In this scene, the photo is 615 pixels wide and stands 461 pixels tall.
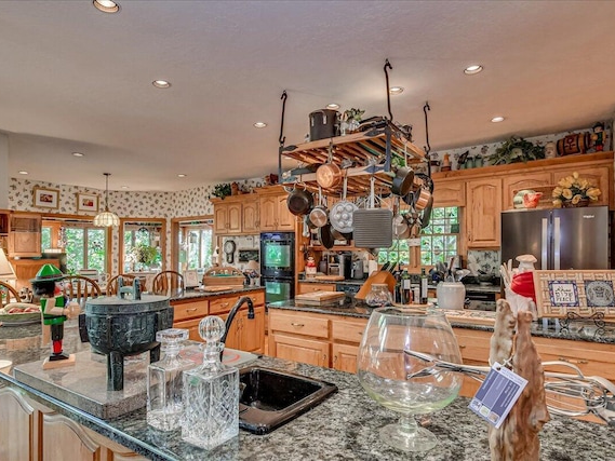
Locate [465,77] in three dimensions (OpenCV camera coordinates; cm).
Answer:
(115, -112, 268)

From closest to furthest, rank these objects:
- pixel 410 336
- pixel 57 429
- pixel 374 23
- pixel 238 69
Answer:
pixel 410 336, pixel 57 429, pixel 374 23, pixel 238 69

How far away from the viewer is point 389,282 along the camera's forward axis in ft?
9.68

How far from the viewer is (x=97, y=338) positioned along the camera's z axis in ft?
3.55

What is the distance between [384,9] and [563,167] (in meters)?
2.96

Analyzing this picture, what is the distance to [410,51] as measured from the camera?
7.61ft

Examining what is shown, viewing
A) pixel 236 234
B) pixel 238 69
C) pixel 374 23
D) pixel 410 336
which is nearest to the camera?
pixel 410 336

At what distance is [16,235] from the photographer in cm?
637

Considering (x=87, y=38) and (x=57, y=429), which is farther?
(x=87, y=38)

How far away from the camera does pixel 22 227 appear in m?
6.60

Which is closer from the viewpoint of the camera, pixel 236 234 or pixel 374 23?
pixel 374 23

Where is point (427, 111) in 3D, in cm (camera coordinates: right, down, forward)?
(110, -109, 338)

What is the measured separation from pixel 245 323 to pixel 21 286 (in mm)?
4430

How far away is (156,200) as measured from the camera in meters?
8.46

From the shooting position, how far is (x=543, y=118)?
3.55 metres

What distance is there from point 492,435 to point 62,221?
8595mm

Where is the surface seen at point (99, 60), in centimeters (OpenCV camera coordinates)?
(-136, -112, 246)

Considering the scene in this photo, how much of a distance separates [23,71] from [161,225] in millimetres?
6086

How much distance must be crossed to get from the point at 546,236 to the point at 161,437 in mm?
3707

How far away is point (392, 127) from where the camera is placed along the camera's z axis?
2.12 m

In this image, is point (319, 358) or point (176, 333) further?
point (319, 358)

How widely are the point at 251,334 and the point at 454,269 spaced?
2516mm

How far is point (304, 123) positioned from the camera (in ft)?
12.2
